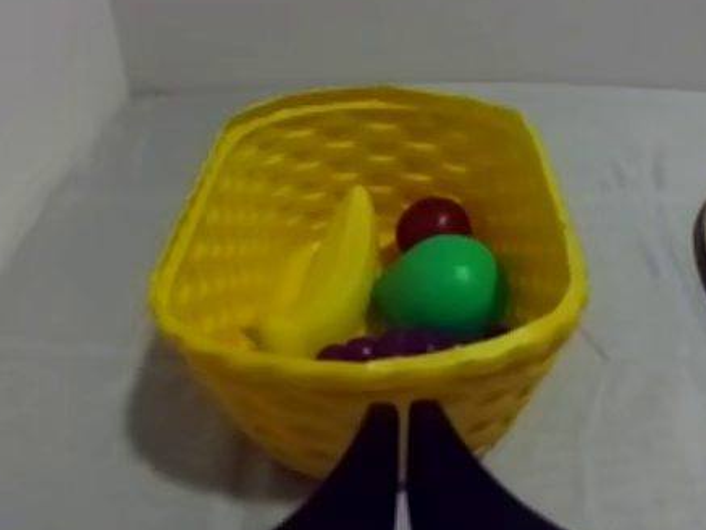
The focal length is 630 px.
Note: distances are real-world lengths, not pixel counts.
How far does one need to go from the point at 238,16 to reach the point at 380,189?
33.1 centimetres

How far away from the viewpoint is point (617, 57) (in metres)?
0.599

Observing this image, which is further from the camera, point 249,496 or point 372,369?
point 249,496

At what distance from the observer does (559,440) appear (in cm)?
30.4

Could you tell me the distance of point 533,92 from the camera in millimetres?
609

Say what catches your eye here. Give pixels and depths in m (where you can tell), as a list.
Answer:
- green pear (438, 283): 0.318 m
- yellow basket (365, 375): 0.216 m
- banana (330, 275): 0.344 m
- small red fruit (433, 222)

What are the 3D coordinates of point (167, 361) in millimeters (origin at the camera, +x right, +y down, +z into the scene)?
(-115, 59, 373)

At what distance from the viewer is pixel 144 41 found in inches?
25.64

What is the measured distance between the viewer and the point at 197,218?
1.012ft

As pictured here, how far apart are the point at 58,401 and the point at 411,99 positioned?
292mm

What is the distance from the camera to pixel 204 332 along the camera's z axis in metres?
0.296

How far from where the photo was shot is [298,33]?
631 mm

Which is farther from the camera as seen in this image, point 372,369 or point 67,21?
point 67,21

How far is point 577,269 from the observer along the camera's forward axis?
0.826ft

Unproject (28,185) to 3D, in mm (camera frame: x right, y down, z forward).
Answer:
(-294, -71, 507)

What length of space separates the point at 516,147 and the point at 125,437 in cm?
27.8

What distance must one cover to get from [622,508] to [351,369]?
0.162 m

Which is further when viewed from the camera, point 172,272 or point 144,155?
point 144,155
